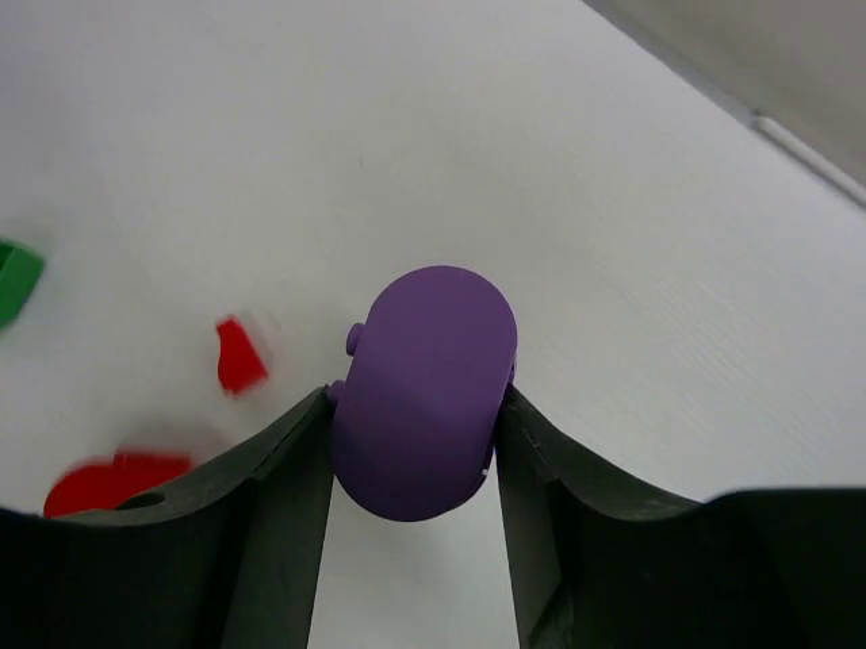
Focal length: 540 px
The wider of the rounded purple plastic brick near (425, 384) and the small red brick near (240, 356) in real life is the rounded purple plastic brick.
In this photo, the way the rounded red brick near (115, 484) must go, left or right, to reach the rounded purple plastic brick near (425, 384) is right.
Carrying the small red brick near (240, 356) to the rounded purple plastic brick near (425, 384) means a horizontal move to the right in the frame.
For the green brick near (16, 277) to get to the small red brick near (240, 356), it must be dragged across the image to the right.
